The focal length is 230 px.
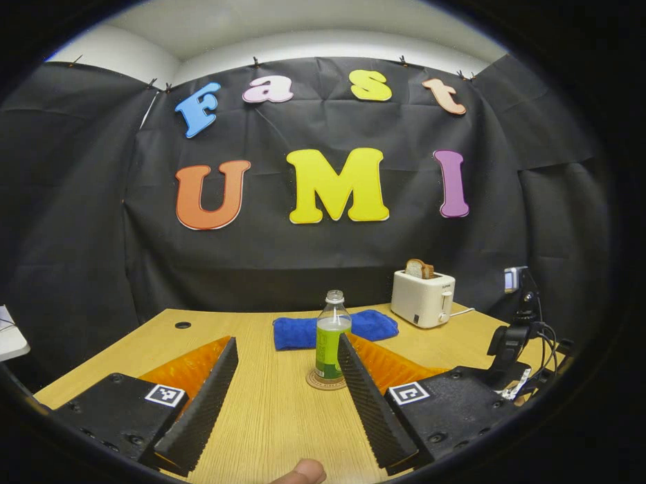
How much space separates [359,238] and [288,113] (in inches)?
22.57

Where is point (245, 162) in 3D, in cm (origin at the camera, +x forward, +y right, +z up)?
(67.7, -25.8, 31.8)

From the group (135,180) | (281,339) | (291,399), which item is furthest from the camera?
(135,180)

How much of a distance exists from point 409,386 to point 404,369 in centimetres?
2.4

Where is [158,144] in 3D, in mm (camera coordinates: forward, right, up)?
(623, -643, 467)

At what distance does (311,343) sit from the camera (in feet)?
1.502

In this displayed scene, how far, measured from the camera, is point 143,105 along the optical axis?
563 mm

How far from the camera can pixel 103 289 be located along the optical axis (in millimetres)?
448

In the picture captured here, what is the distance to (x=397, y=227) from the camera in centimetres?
70.4

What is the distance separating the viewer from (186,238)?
0.636 m

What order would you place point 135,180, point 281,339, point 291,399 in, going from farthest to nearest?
point 135,180 > point 281,339 > point 291,399

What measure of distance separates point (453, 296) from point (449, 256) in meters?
0.173

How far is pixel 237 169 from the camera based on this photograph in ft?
2.205

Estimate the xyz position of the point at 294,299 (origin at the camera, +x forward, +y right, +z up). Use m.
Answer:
(0.690, -0.089, -0.212)

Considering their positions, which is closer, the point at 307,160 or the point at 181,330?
the point at 181,330

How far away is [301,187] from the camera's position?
0.674m

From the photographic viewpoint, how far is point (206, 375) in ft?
0.271

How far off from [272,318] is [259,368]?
27.3 cm

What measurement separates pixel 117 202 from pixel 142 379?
0.851m

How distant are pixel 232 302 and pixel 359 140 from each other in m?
0.784

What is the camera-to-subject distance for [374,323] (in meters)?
0.544

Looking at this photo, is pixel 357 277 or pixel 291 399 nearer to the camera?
pixel 291 399

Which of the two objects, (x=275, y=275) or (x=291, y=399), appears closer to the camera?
(x=291, y=399)
